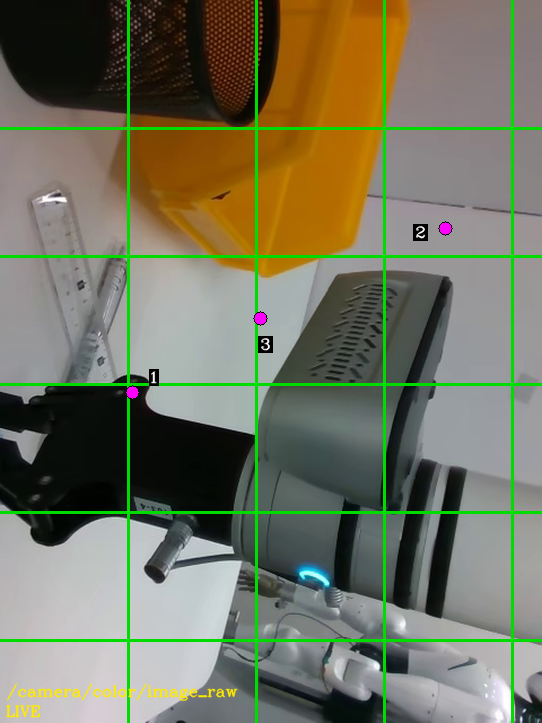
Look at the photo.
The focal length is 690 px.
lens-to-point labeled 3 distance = 69.2 cm
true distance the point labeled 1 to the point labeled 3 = 39.9 cm
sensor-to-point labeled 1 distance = 30.0 cm
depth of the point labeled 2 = 81.0 cm
